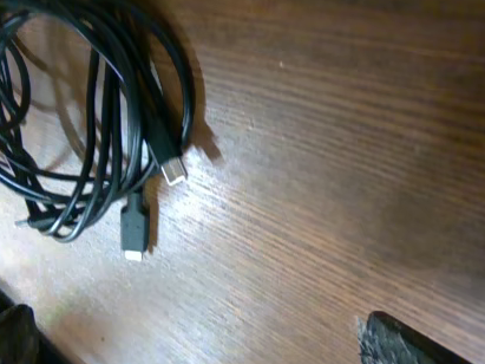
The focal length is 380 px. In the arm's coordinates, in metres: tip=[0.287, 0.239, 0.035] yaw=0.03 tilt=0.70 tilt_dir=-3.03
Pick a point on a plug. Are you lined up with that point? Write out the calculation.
Plug: at (133, 213)
Going straight down, the gripper lands at: (292, 244)
Gap right in the picture ≈ -0.075 m
Gap up in the picture ≈ -0.016 m, after correcting for the viewing angle (in raw pixels, the point is above the landing spot)
Picture right, in the arm's axes = (cos(yaw), sin(yaw)) = (cos(0.03), sin(0.03)) = (1.000, 0.030)
Picture up, in the arm's axes = (-sin(yaw), cos(yaw)) = (-0.030, 1.000)
Move = gap right * picture right + gap up * picture up = -0.075 * (1.000, 0.030) + (-0.016) * (-0.030, 1.000) = (-0.075, -0.018) m
Target = tip + move = (0.287, 0.239) + (-0.075, -0.018) = (0.212, 0.221) m
Distance to move = sqrt((-0.075)^2 + (-0.018)^2) = 0.077 m
Lined up (within 0.02 m)? 0.077 >= 0.02, so no
